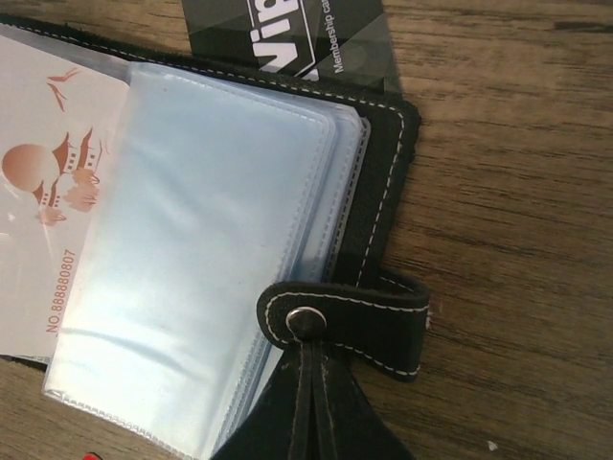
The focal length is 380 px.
**Question:** In the direction the fingers point, how far is the white card at (x=60, y=107) ahead of the jaws?
a: 35 mm
b: 15 mm
c: 10 mm
d: 23 mm
**Answer:** a

**Question:** According to the camera on the gripper, do we move up or down to point at the dark grey VIP card at (x=303, y=38)?
a: down
b: up
**Answer:** b

**Question:** Determine the axial distance between the fingertips and the dark grey VIP card at (x=303, y=38).
a: 40 mm
b: 16 mm
c: 25 mm
d: 63 mm
**Answer:** a

**Question:** For alignment with the white card at (x=60, y=107), would you move the gripper left or right?
a: right
b: left
**Answer:** b

